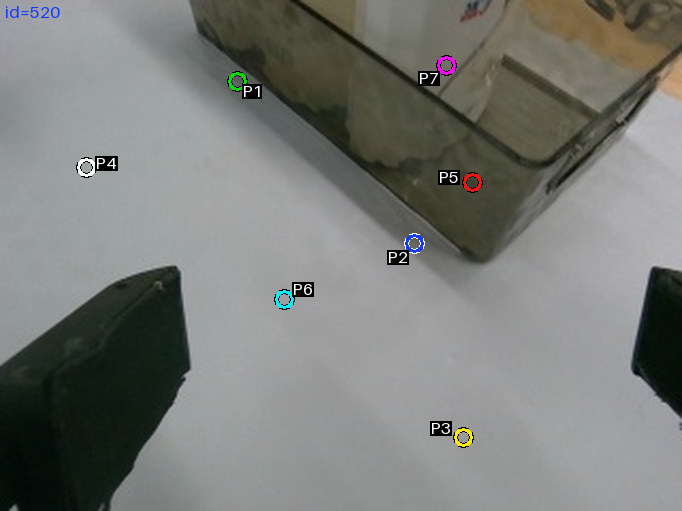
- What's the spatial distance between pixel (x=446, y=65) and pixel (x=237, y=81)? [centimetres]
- 14.9 cm
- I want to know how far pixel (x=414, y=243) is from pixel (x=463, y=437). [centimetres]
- 9.6 cm
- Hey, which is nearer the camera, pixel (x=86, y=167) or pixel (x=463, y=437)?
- pixel (x=463, y=437)
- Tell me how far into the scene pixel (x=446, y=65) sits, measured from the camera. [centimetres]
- 20.3 cm
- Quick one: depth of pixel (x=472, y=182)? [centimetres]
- 19.3 cm
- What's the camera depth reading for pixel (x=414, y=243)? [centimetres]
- 23.7 cm
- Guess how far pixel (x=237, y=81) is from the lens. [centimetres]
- 29.8 cm
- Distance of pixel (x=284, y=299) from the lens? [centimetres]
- 22.2 cm
